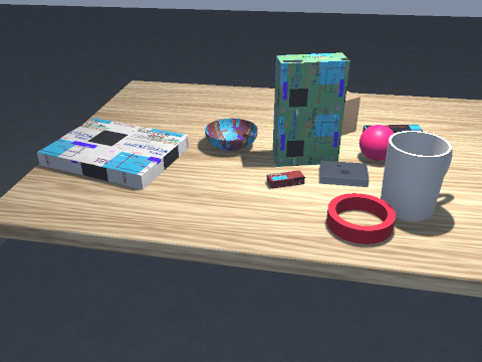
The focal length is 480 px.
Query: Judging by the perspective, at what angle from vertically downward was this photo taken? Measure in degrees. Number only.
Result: 59
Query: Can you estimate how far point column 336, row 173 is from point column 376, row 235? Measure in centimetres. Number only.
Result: 18
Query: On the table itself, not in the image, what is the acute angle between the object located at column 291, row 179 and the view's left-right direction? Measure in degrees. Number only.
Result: 14
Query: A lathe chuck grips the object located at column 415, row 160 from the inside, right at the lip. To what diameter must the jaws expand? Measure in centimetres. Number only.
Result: 8
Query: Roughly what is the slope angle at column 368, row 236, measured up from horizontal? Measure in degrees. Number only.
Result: 90
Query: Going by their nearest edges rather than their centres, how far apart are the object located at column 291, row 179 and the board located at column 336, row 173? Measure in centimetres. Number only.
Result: 3
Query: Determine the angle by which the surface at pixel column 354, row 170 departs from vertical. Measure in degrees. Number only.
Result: 89
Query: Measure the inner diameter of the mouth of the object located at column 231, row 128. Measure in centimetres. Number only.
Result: 10
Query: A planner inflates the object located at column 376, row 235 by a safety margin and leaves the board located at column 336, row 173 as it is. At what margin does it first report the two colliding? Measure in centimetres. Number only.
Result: 6
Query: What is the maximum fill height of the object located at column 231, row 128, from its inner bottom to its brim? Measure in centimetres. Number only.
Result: 3
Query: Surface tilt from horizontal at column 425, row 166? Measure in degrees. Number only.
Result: 89
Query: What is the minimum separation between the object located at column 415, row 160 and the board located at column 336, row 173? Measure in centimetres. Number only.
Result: 3
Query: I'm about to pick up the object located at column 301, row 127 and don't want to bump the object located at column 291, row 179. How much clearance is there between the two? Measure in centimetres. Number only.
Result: 4
